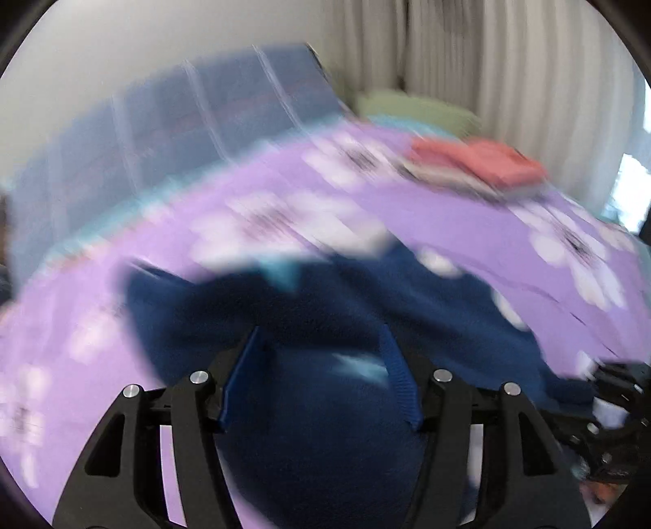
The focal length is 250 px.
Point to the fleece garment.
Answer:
(326, 293)

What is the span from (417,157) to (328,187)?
21.5cm

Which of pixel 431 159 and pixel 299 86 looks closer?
pixel 431 159

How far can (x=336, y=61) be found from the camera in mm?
1098

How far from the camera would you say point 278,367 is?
111mm

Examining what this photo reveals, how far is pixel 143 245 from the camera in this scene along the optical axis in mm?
454

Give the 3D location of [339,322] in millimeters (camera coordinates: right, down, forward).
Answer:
(8, 30, 127)

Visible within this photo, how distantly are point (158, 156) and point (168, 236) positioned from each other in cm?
38.2

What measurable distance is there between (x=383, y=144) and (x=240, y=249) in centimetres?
53.3

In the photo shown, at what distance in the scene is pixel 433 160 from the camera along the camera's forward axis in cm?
44.1

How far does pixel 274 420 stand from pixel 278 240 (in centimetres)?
22.9

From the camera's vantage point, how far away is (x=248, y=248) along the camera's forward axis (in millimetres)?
291

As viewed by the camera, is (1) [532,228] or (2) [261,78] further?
(2) [261,78]

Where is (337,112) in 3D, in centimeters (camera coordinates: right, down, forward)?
(5.8, -64.8, 92.3)

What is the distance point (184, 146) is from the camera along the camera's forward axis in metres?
0.670

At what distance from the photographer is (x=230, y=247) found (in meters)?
0.299

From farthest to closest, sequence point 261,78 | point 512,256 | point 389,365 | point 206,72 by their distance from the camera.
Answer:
point 261,78 > point 206,72 > point 512,256 > point 389,365

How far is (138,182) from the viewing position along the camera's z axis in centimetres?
58.6
